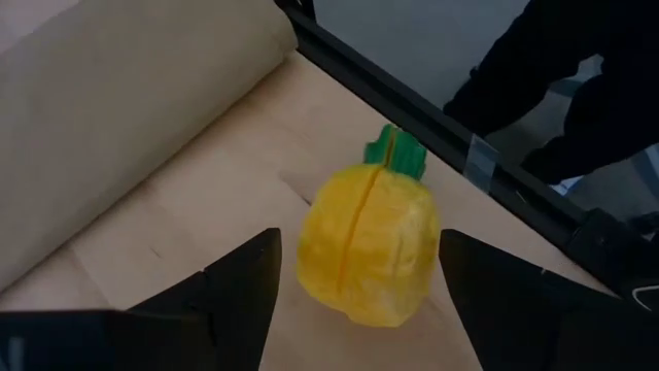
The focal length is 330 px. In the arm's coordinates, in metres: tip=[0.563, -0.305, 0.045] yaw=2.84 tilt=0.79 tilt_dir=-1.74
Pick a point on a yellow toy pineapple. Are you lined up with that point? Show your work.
Yellow toy pineapple: at (368, 247)
Where the gripper would land if lowered vertically: (362, 246)
Gap right in the picture ≈ 0.003 m
Gap up in the picture ≈ -0.002 m
Picture right, in the arm's axes = (cos(yaw), sin(yaw)) = (cos(2.84), sin(2.84)) = (-0.955, 0.297)
Picture up, in the arm's axes = (-sin(yaw), cos(yaw)) = (-0.297, -0.955)
Move = gap right × picture right + gap up × picture up = 0.003 × (-0.955, 0.297) + (-0.002) × (-0.297, -0.955) = (-0.002, 0.003) m
Target = tip + move = (0.563, -0.305) + (-0.002, 0.003) = (0.561, -0.302) m
Distance to move = √((-0.002)² + 0.003²) = 0.004 m
Lined up (within 0.02 m)? 0.004 < 0.02, so yes
